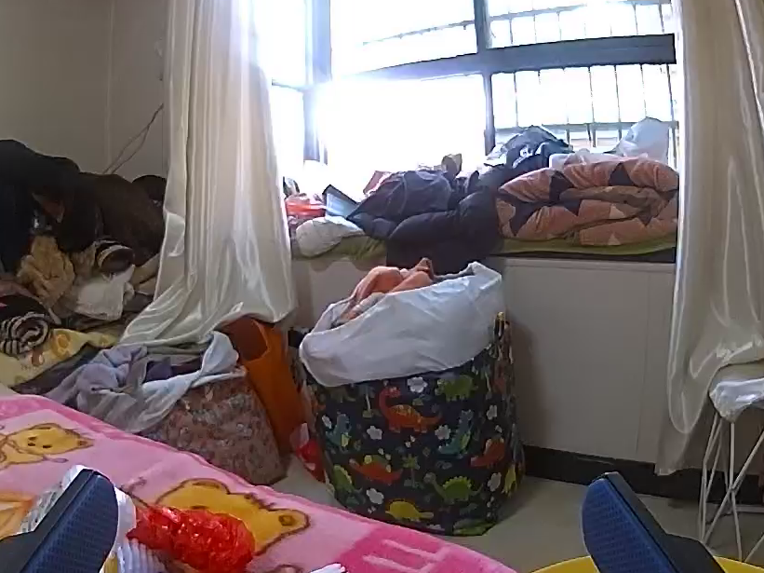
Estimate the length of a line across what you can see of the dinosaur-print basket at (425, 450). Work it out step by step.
Actual span ≈ 50.7 cm
Edges: (327, 478), (516, 417)
Apparent span = sqrt((516 - 327)^2 + (478 - 417)^2) = 199 px
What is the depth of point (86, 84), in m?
2.50
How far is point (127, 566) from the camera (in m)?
0.35
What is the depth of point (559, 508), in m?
1.40
